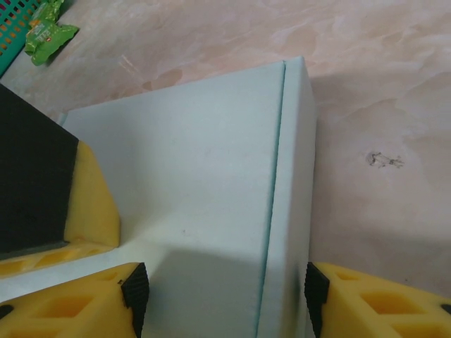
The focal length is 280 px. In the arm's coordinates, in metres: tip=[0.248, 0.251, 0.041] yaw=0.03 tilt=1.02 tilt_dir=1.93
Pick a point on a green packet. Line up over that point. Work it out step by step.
Green packet: at (46, 36)
Going straight down, the gripper lands at: (227, 276)
Error right in the picture ≈ -0.255 m
Error up in the picture ≈ 0.297 m
Picture right, in the arm's axes = (cos(yaw), sin(yaw)) = (cos(0.03), sin(0.03)) = (1.000, 0.030)
Picture up, in the arm's axes = (-sin(yaw), cos(yaw)) = (-0.030, 1.000)
Move = error right × picture right + error up × picture up = -0.255 × (1.000, 0.030) + 0.297 × (-0.030, 1.000) = (-0.264, 0.289) m
Goal = tip + move = (0.248, 0.251) + (-0.264, 0.289) = (-0.016, 0.540) m
Distance to move = √((-0.264)² + 0.289²) = 0.391 m
Lined up before moving (within 0.02 m)? 0.391 ≥ 0.02, so no
